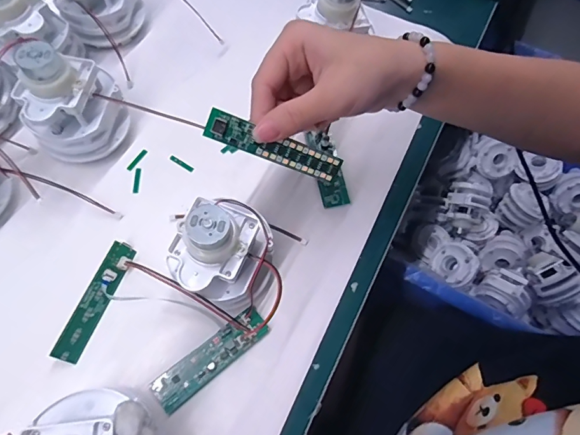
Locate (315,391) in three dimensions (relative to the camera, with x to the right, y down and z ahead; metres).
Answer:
(0.017, 0.118, 0.273)

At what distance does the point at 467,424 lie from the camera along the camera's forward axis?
1.093 feet

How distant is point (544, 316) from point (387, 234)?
0.486 metres

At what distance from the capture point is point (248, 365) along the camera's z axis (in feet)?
0.890

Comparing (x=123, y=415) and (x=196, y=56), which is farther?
(x=196, y=56)

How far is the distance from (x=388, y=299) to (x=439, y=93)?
307 mm

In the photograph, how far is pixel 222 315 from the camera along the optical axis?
25.0 centimetres

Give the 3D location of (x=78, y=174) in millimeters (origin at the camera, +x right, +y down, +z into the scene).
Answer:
(-166, -34, 316)

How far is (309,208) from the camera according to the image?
12.56 inches

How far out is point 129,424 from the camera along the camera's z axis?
201 millimetres

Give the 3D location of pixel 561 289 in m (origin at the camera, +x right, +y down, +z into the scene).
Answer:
(0.397, 0.106, 0.589)

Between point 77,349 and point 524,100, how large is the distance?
34.3 centimetres

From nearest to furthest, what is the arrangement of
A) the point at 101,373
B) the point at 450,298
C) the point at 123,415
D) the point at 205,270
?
the point at 123,415, the point at 205,270, the point at 101,373, the point at 450,298

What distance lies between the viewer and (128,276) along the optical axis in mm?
286

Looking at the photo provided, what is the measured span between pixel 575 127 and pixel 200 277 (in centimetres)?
28.4

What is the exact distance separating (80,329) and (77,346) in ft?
0.035

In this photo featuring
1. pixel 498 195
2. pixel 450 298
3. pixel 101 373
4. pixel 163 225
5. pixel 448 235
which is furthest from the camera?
pixel 498 195

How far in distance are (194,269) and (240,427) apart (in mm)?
109

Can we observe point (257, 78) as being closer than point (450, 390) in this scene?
Yes

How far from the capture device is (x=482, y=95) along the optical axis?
0.873 ft

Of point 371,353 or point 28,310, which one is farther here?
point 371,353

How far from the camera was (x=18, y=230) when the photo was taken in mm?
294

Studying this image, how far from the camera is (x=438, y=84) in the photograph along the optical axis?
0.250m
